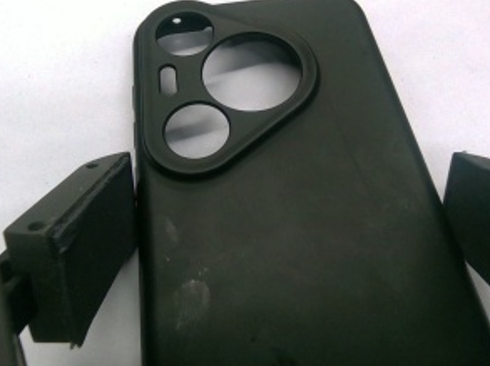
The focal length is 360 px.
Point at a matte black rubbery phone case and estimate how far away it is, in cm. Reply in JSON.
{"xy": [303, 274], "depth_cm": 8.3}
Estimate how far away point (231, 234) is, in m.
0.088
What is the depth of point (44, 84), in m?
0.121
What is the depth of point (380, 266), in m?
0.084
